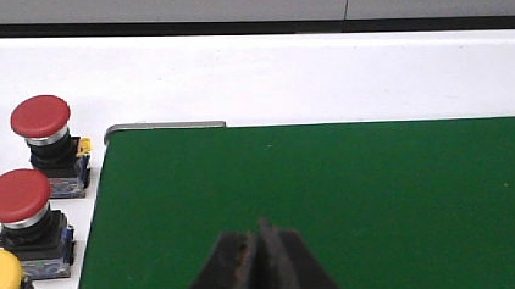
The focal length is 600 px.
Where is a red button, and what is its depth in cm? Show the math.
Position in the image: (39, 116)
Edges: (11, 117), (68, 117)
Span in pixels = 68 - 11 = 57 px
True span ~ 3.7 cm
Depth = focal length * true span / span in pixels = 600 * 3.7 / 57 = 38.9 cm
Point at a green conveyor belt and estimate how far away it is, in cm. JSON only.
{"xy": [441, 221], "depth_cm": 33.6}
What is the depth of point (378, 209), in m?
0.342
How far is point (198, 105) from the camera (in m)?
0.503
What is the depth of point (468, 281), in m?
0.309
